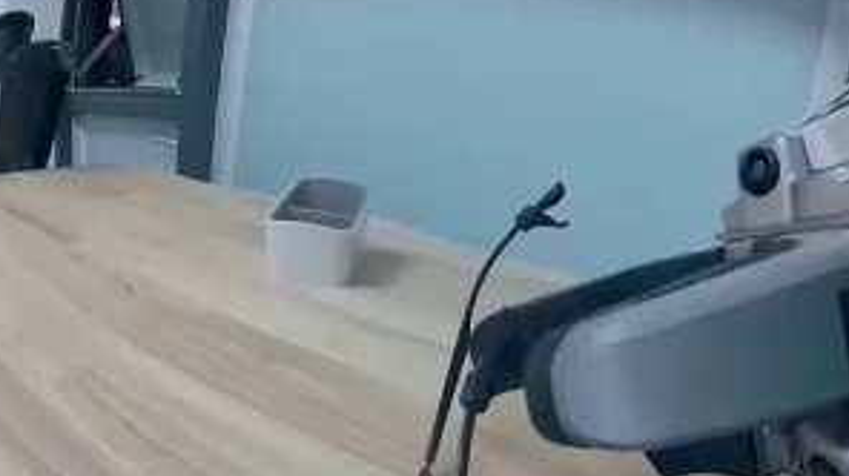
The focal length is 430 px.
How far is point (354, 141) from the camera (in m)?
1.15
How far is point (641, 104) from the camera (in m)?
0.91
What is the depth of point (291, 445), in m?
0.22
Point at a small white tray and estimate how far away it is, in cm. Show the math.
Location: (314, 227)
Edges: (265, 235), (362, 235)
Size in the image = 362 - 265 = 97 px
Real size ≈ 9.9 cm
Depth = focal length · real size / size in the image = 430 · 9.9 / 97 = 43.9 cm
